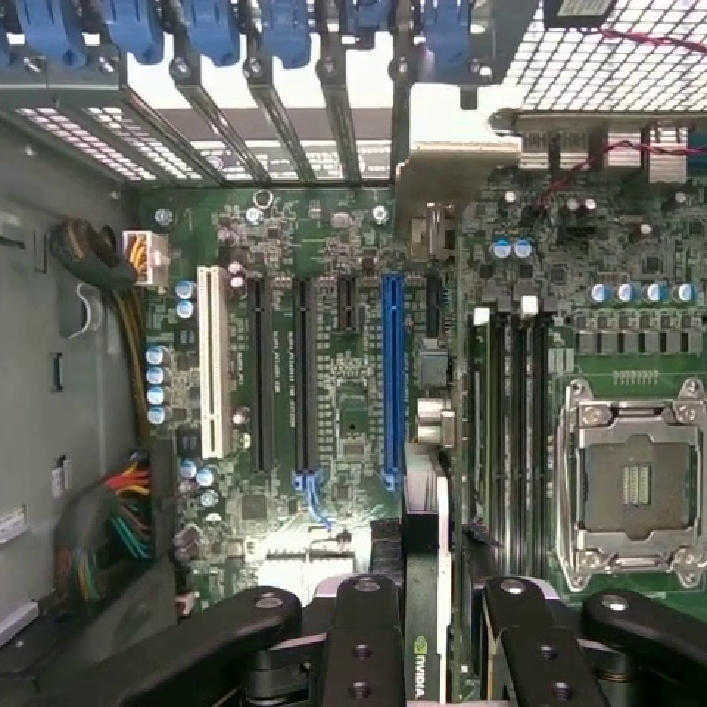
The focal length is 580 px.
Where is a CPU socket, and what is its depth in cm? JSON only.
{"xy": [634, 482], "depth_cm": 27.5}
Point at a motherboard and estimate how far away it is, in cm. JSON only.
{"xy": [601, 345], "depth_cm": 26.9}
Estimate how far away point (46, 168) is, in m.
0.20
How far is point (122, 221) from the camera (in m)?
0.26
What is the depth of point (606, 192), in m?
0.27
